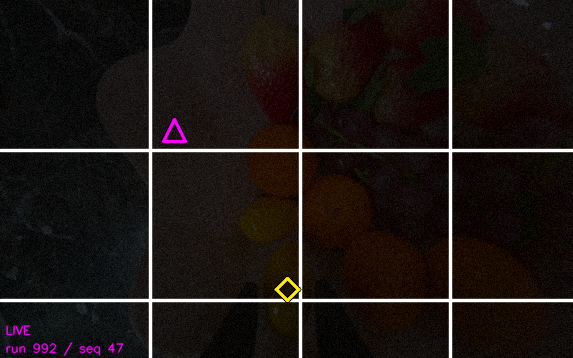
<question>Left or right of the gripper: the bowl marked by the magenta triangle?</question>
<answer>left</answer>
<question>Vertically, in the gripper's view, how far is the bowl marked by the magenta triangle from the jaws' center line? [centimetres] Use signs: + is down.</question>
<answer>-5.9</answer>
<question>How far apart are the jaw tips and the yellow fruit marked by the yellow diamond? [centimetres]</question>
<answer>0.8</answer>
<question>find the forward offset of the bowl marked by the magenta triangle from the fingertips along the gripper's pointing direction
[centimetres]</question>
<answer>4.7</answer>
